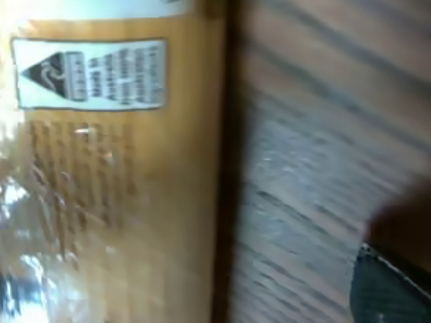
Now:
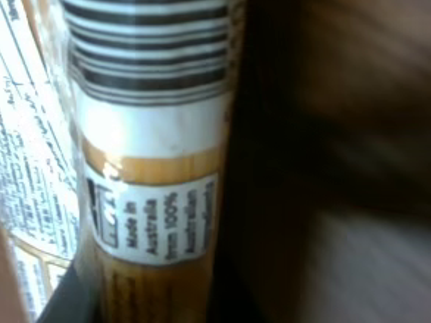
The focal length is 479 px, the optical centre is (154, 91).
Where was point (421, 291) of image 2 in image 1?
[248, 262]
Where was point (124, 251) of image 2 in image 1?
moved
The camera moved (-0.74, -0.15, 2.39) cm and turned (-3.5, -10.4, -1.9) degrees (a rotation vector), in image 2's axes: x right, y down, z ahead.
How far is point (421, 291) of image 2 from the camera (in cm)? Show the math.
In image 1: (248, 262)
Lens distortion: small
Corrected for the turn = (248, 262) rotated by (3.5, 10.4, 1.9) degrees = (334, 242)
Parallax in x = 334 - 421 = -87 px
Pixels from centre = 334 - 154 = 180 px
Depth = (focal length · move right - pixels from centre · move ahead) / parallax = (479 · (-0.74) - 180 · 2.39) / (-87) = (-354.46 - 430.2) / (-87) = -784.66 / (-87) = 9.0 cm
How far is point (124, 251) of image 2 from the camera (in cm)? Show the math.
In image 1: it moved, so can't triangulate
Depth by eye ≈ 6.7 cm
